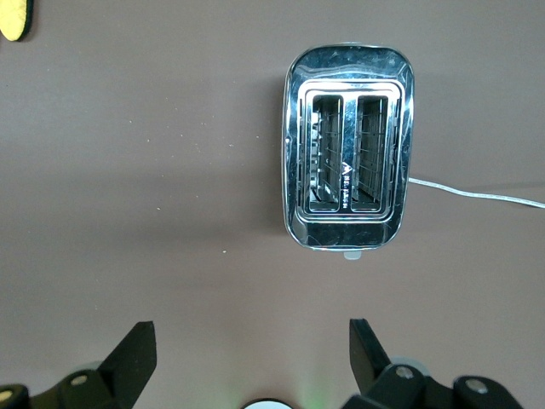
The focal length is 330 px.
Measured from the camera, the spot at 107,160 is 57 centimeters away.
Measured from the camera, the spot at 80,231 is 60 centimeters away.
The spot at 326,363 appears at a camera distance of 67 centimeters.
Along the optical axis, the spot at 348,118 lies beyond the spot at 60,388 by 29 centimeters.
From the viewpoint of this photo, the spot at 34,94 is 55 centimeters away.
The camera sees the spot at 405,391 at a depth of 10 centimeters.
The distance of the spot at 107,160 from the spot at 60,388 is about 54 centimeters.
